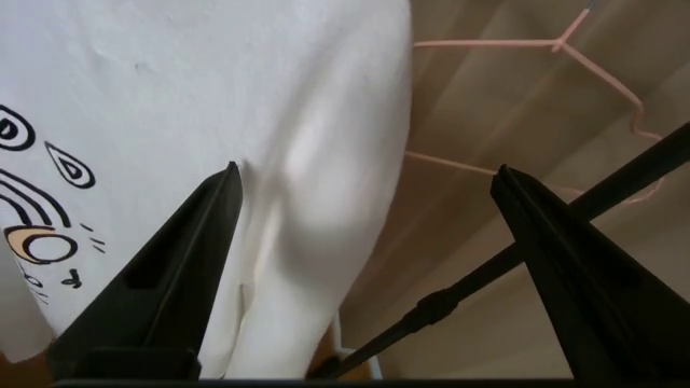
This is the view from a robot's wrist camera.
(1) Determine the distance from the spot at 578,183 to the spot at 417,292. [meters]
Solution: About 0.412 meters apart.
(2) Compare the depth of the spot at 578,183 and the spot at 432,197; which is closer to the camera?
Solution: Should be the spot at 578,183.
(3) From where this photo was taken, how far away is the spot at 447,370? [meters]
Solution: Roughly 0.824 meters from the viewpoint.
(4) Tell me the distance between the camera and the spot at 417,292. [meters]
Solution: Its depth is about 0.767 meters.
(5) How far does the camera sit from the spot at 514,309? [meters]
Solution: 0.633 meters.
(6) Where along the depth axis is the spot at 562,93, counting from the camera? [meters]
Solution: Looks like 0.451 meters.
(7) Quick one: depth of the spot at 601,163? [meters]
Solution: Maybe 0.435 meters.
